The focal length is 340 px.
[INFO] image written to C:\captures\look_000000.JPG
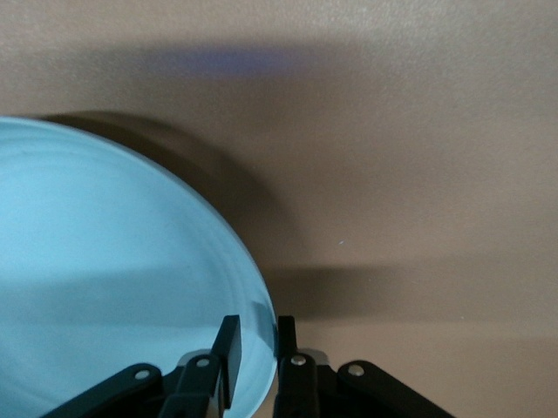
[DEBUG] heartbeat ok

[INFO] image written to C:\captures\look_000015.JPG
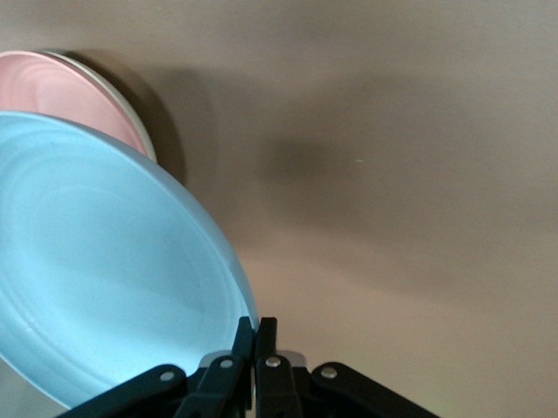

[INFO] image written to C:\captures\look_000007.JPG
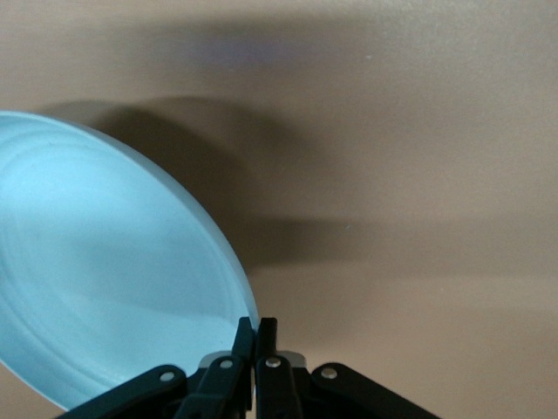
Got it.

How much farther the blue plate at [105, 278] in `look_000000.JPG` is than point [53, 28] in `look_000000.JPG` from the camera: 5.2 centimeters.
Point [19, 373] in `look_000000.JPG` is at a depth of 20.5 centimeters.
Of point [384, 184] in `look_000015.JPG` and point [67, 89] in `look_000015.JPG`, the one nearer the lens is point [384, 184] in `look_000015.JPG`.
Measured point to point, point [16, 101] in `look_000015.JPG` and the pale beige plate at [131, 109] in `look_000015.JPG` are 14.2 centimeters apart.
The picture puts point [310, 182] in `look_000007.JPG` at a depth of 19.5 centimeters.
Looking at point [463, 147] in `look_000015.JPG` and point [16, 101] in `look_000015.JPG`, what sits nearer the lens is point [463, 147] in `look_000015.JPG`.
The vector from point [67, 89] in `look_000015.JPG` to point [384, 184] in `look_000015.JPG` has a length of 32.0 centimeters.
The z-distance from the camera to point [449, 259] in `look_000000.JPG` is 15.9 centimeters.
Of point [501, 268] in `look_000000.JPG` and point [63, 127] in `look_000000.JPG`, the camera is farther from point [501, 268] in `look_000000.JPG`.
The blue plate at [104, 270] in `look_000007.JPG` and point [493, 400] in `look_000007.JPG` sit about 29.8 centimeters from each other.
